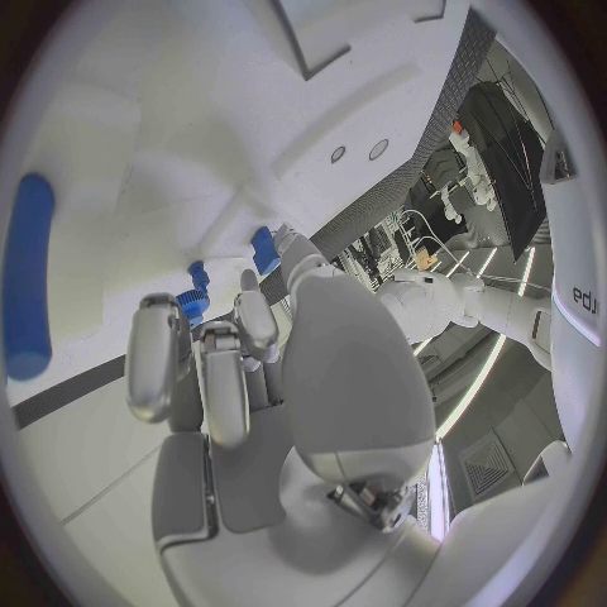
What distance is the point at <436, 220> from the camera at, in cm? About 234.7 centimeters from the camera.
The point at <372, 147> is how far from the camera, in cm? Looks like 11.0 centimeters.
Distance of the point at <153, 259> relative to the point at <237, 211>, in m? Best guess: 0.060 meters.
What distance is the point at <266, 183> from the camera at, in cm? The point at <266, 183> sits about 9.7 centimeters away.
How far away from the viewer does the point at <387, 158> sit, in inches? 5.5 inches.
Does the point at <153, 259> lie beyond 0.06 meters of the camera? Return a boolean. true
